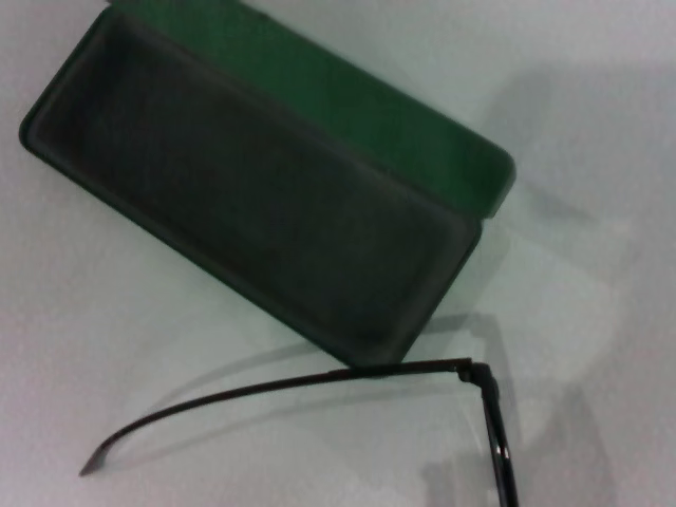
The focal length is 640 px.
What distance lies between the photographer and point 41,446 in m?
0.241

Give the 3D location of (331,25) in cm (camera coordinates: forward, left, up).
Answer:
(25.2, 0.5, 9.0)

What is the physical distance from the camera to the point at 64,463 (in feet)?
0.782

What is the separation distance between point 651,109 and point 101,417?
230 mm

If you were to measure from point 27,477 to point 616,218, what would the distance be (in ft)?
0.768

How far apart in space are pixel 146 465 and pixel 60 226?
0.100 m

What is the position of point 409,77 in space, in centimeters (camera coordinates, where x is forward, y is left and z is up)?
(24.6, -2.5, 6.8)

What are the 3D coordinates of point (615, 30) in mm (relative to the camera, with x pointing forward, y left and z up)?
(241, -101, 84)

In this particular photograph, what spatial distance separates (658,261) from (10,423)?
24.4cm

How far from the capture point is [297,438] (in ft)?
0.753

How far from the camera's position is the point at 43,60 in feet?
0.887

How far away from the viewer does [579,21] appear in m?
0.244

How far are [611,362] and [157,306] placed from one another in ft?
0.540

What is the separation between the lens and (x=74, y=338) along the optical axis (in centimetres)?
24.7

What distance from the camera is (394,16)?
0.252 metres

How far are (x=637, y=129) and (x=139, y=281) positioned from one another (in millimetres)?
193

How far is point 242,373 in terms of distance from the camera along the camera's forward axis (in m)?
0.235

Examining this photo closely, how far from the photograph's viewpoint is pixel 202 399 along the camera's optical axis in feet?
0.770
